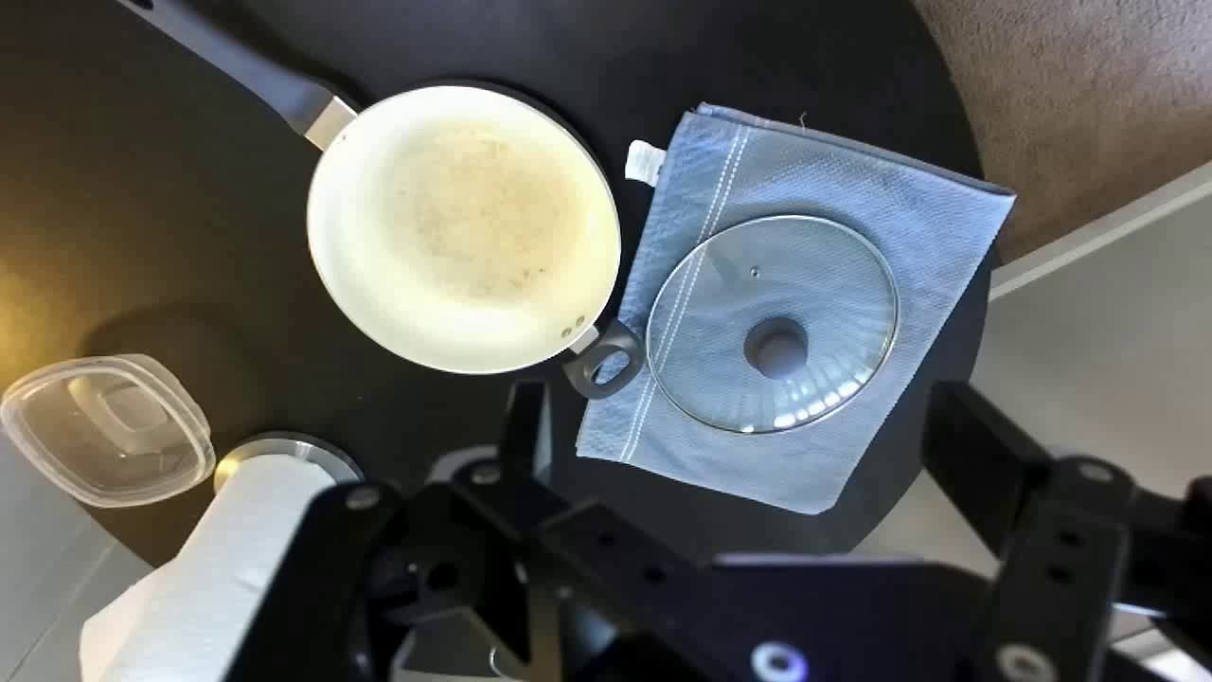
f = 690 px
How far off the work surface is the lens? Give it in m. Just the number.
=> 0.630
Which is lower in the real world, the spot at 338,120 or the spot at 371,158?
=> spot at 371,158
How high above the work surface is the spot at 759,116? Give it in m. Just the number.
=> 0.000
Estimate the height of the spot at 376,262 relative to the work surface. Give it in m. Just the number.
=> 0.019
